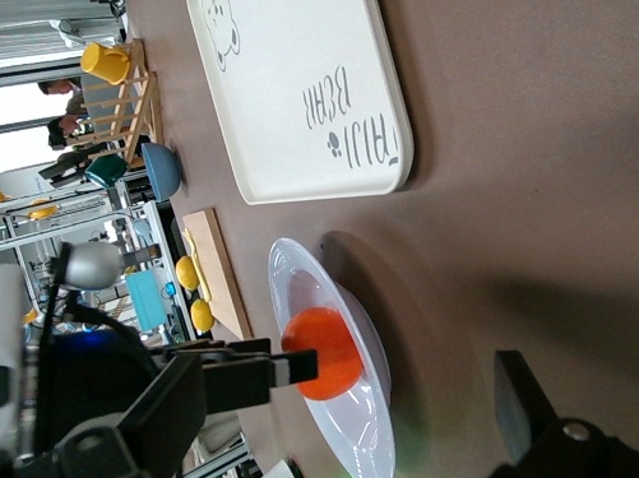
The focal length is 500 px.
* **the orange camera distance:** 395 millimetres.
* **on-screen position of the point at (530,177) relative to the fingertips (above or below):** Above.
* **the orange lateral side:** Left.
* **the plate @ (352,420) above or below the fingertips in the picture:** Below.
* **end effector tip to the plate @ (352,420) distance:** 311 millimetres.
